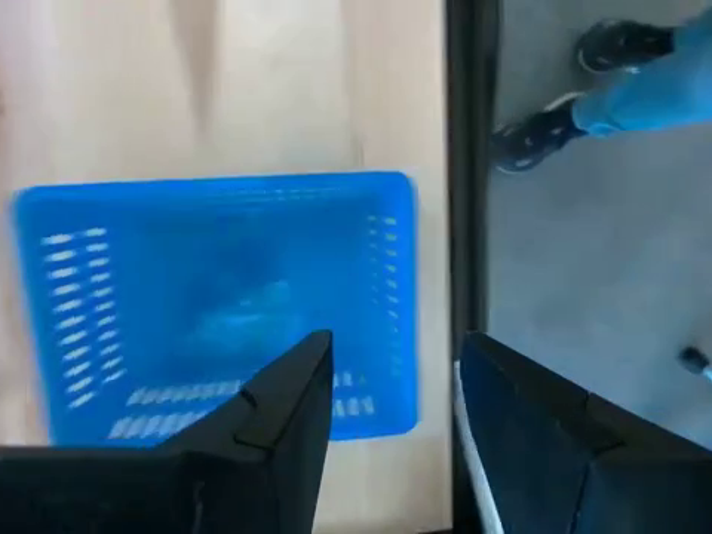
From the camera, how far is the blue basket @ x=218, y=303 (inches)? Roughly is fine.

Maybe 10 inches.

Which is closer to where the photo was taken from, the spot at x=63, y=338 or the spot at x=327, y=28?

The spot at x=63, y=338 is nearer.

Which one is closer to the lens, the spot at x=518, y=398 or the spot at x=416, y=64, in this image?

The spot at x=518, y=398 is closer.

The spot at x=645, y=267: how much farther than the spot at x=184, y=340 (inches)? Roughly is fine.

31 inches behind.

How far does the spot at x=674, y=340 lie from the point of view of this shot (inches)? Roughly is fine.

I'd say 42 inches.

